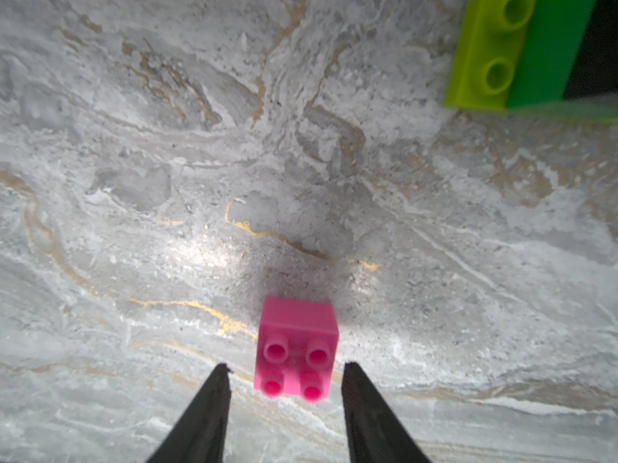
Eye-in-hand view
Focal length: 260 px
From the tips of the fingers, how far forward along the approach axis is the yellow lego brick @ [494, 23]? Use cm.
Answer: The yellow lego brick @ [494, 23]: 3.7 cm.
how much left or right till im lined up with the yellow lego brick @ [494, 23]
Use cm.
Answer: About 6.3 cm right, I think.
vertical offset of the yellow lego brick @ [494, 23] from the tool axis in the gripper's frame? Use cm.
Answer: Jog 10.5 cm up.
